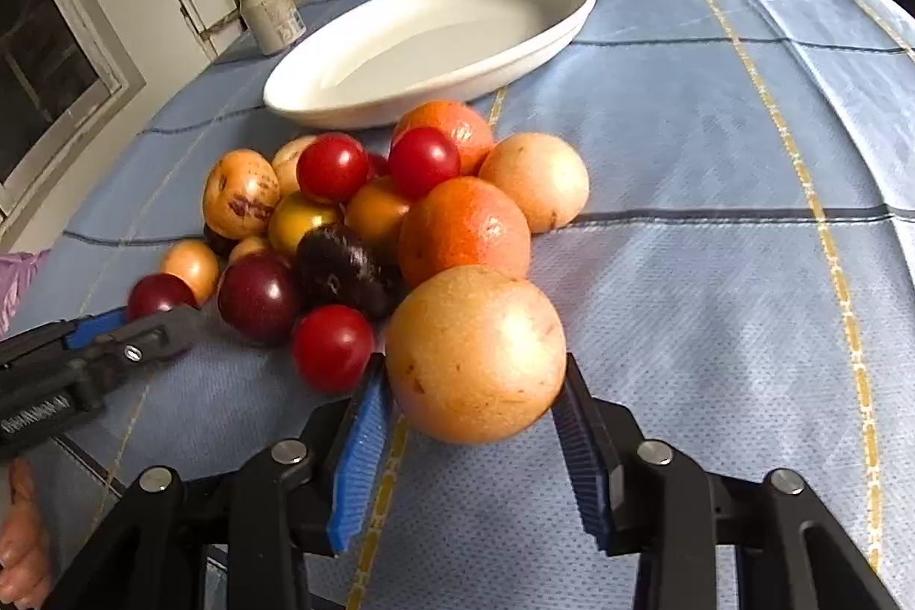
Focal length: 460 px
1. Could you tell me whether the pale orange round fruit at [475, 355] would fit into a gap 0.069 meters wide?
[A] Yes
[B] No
[A]
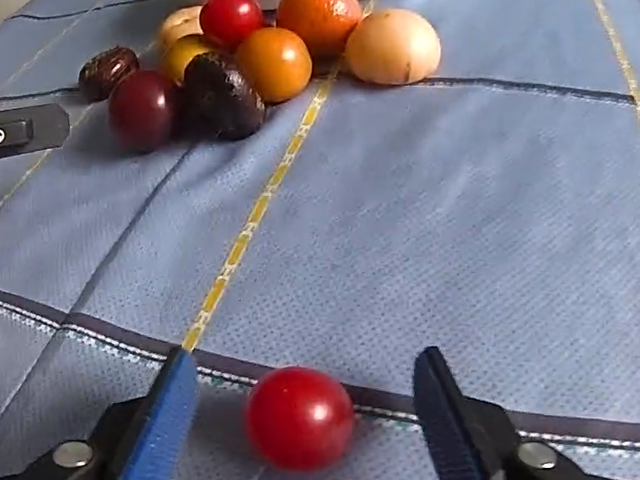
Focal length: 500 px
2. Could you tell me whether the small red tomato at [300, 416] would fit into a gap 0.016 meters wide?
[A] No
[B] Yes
[A]
